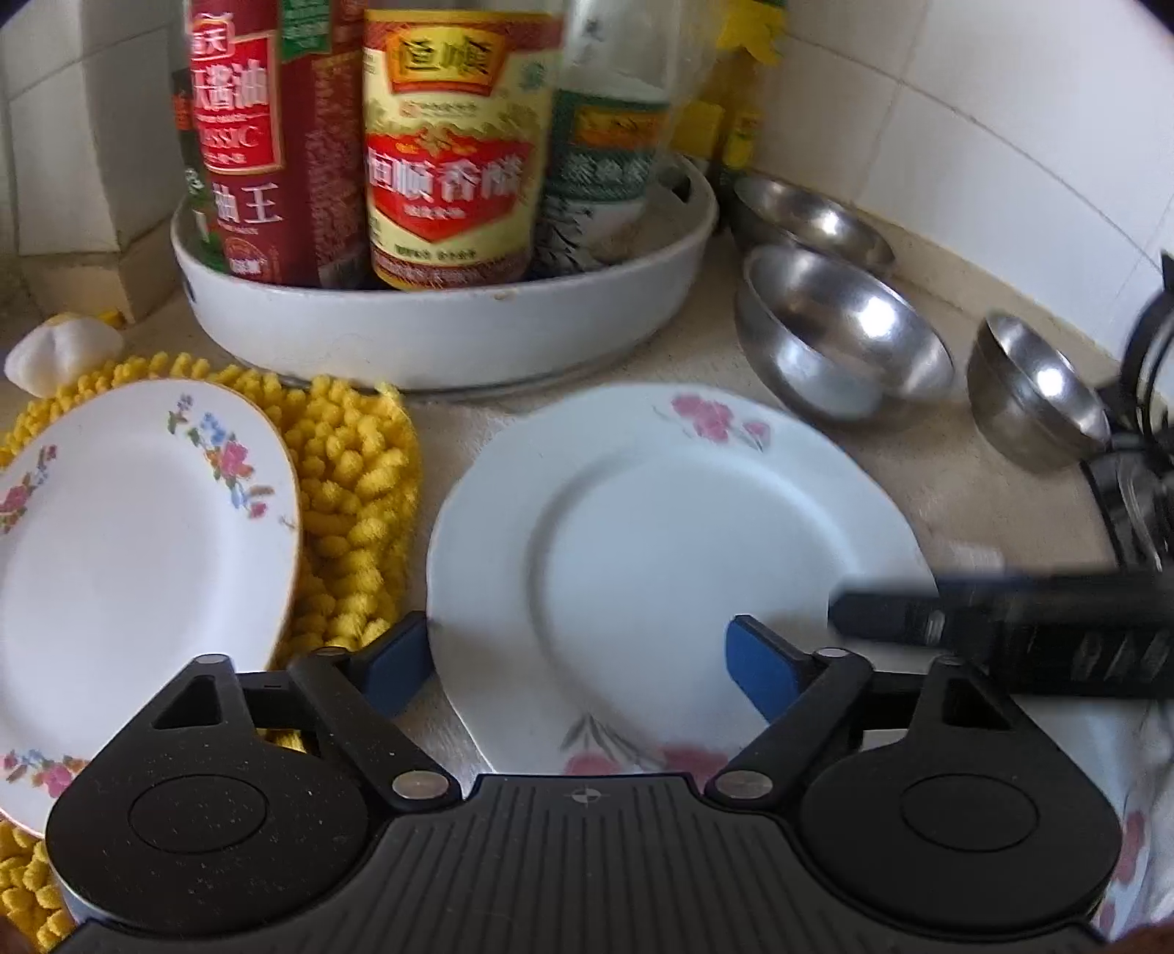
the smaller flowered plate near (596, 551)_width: 112 mm
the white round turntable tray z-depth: 186 mm
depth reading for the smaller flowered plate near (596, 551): 177 mm
